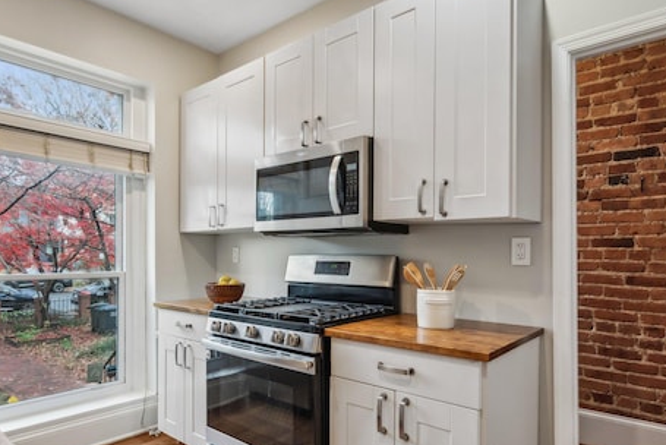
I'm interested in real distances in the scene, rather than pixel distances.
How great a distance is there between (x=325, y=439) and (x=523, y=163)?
4.34 ft

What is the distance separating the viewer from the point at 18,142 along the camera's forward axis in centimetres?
246

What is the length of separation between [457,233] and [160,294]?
1.97m

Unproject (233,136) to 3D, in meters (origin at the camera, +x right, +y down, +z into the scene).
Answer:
(-0.60, -0.51, 2.79)

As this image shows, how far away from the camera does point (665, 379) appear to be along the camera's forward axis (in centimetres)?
264

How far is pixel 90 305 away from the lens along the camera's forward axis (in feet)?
9.32

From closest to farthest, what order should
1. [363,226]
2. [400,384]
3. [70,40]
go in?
1. [400,384]
2. [363,226]
3. [70,40]

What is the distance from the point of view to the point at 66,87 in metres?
2.80

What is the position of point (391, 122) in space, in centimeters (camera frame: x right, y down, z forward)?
(25, -43, 207)

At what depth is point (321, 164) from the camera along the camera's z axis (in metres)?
2.26

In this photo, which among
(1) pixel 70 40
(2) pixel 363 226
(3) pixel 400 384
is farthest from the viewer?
(1) pixel 70 40

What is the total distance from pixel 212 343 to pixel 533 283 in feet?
4.88

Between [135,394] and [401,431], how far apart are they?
212 cm

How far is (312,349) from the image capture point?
1.80m

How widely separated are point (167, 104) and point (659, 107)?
2.99 meters

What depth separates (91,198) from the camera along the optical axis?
287 cm

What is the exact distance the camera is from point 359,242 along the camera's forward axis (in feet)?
8.36

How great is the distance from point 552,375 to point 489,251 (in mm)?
572

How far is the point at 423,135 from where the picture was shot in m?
1.96

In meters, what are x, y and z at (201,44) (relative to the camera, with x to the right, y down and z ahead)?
(-0.93, -1.24, 3.30)

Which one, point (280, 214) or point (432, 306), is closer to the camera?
point (432, 306)

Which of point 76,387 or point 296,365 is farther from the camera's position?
point 76,387
